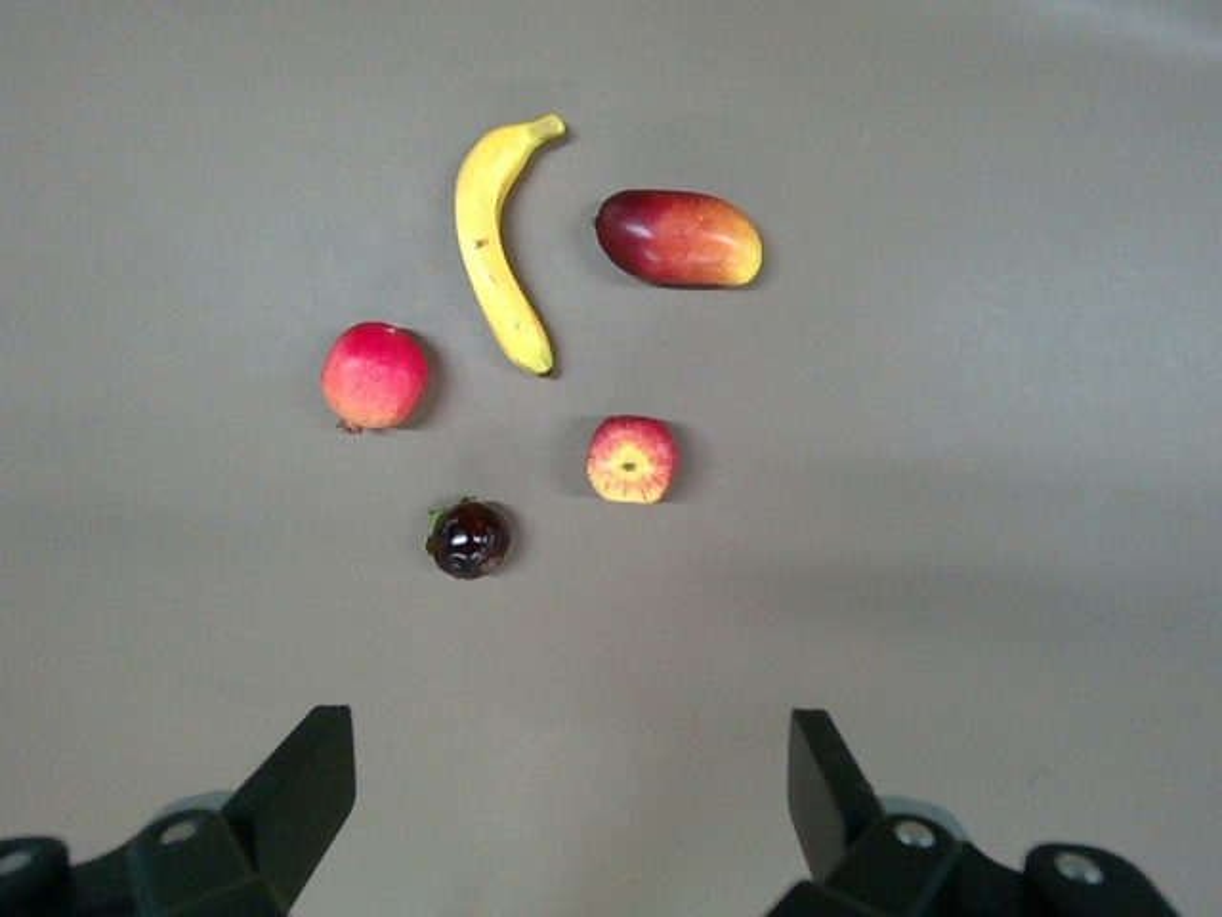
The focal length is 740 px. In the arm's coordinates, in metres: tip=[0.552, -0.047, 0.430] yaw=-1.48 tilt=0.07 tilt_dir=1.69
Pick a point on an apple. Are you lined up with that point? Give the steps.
Apple: at (631, 463)
Where the gripper would land: (640, 495)
Error right in the image ≈ -0.004 m
Error up in the image ≈ 0.031 m
Image right, in the arm's axes = (cos(yaw), sin(yaw)) = (cos(-1.48), sin(-1.48)) = (0.091, -0.996)
Image up, in the arm's axes = (-sin(yaw), cos(yaw)) = (0.996, 0.091)
Move = error right · image right + error up · image up = -0.004 · (0.091, -0.996) + 0.031 · (0.996, 0.091) = (0.031, 0.007) m
Target = tip + move = (0.552, -0.047) + (0.031, 0.007) = (0.583, -0.040) m
Distance to move = √(0.031² + 0.007²) = 0.032 m
Lined up (within 0.02 m)? 0.032 ≥ 0.02, so no
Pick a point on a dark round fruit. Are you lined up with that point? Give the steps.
Dark round fruit: at (468, 543)
Where the gripper would land: (640, 495)
Error right in the image ≈ -0.130 m
Error up in the image ≈ -0.029 m
Image right, in the arm's axes = (cos(yaw), sin(yaw)) = (cos(-1.48), sin(-1.48)) = (0.091, -0.996)
Image up, in the arm's axes = (-sin(yaw), cos(yaw)) = (0.996, 0.091)
Move = error right · image right + error up · image up = -0.130 · (0.091, -0.996) + (-0.029) · (0.996, 0.091) = (-0.041, 0.127) m
Target = tip + move = (0.552, -0.047) + (-0.041, 0.127) = (0.511, 0.080) m
Distance to move = √((-0.041)² + 0.127²) = 0.133 m
Lined up (within 0.02 m)? 0.133 ≥ 0.02, so no
